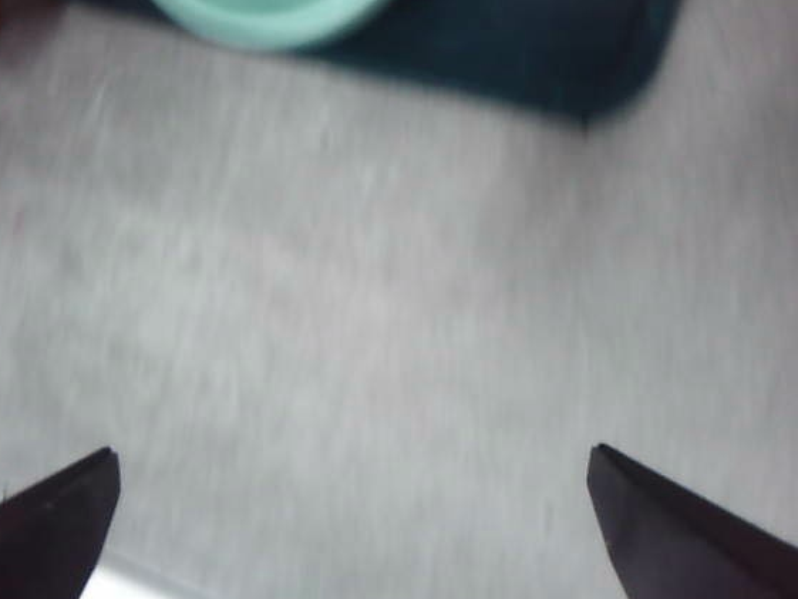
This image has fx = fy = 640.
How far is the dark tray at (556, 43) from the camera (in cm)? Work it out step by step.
Real size ≈ 12.8 cm
Edge pixels: (325, 46), (663, 46)
Size in pixels = 663 - 325 = 338 px
Depth = focal length × real size / size in pixels = 640 × 12.8 / 338 = 24.2 cm
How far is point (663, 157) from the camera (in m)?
0.240
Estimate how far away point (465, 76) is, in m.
0.251
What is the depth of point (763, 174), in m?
0.232
